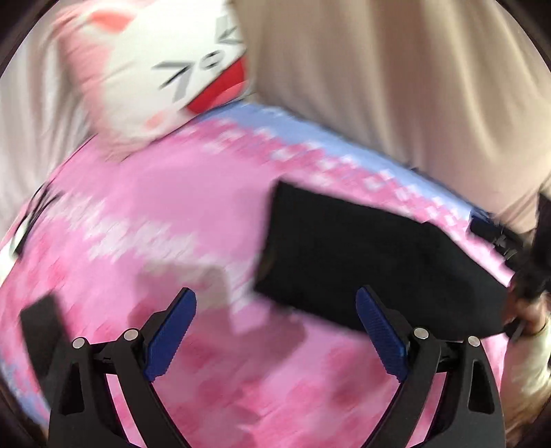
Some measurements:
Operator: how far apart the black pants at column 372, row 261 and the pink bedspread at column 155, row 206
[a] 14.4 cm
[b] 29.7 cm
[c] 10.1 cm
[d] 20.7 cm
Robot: b
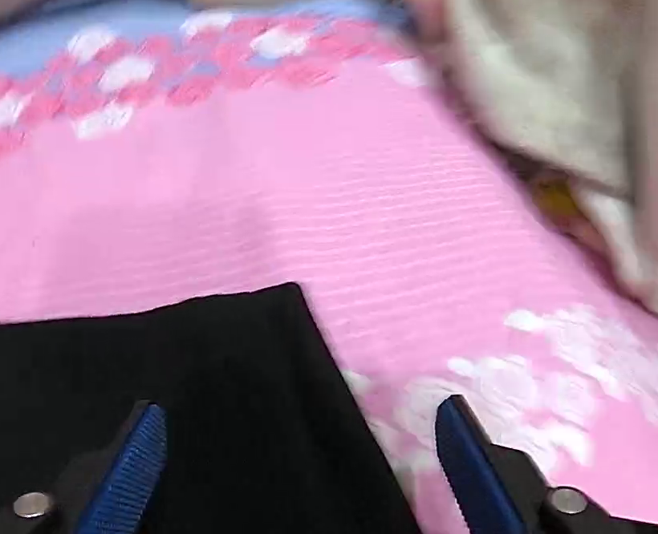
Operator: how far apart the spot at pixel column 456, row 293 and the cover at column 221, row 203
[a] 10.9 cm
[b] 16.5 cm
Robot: a
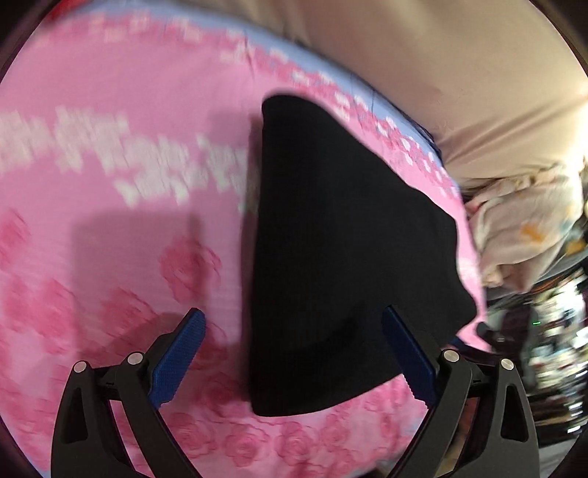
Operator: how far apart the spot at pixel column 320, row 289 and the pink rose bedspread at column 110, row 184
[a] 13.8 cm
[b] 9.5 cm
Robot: a
